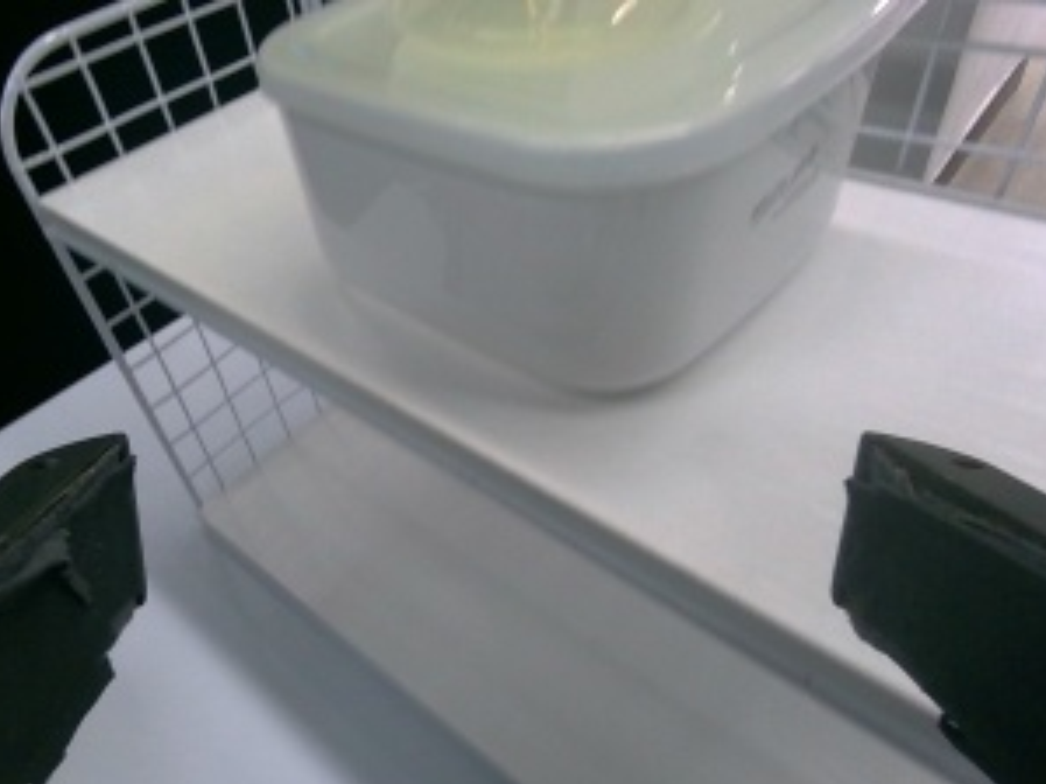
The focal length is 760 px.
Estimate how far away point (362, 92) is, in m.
0.157
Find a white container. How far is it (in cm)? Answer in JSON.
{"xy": [575, 155], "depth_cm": 12.8}
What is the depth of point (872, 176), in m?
0.220
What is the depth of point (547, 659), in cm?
32.5
